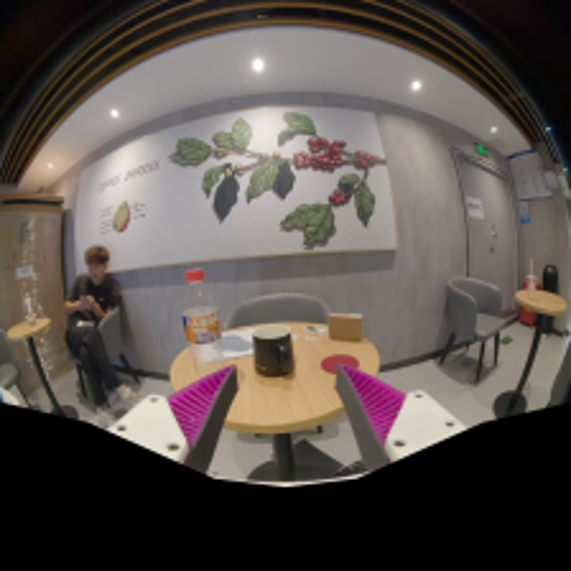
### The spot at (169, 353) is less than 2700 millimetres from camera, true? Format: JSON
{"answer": true}

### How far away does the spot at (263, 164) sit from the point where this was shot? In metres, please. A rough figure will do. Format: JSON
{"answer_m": 1.42}

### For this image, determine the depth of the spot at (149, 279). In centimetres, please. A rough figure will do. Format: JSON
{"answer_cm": 156}

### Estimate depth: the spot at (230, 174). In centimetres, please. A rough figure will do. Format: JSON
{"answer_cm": 142}

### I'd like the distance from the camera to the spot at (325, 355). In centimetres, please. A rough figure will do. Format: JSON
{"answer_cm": 55}

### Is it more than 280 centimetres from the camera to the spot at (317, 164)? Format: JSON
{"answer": false}

